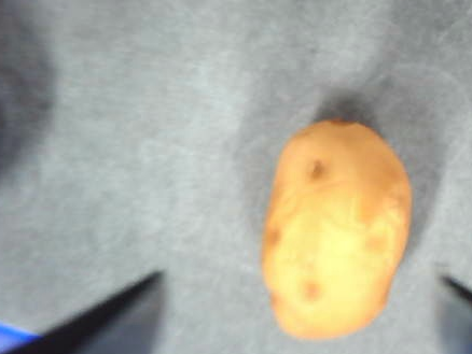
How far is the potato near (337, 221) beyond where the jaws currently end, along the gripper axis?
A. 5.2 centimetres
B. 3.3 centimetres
A
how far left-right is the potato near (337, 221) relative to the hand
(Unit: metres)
0.013 metres to the right
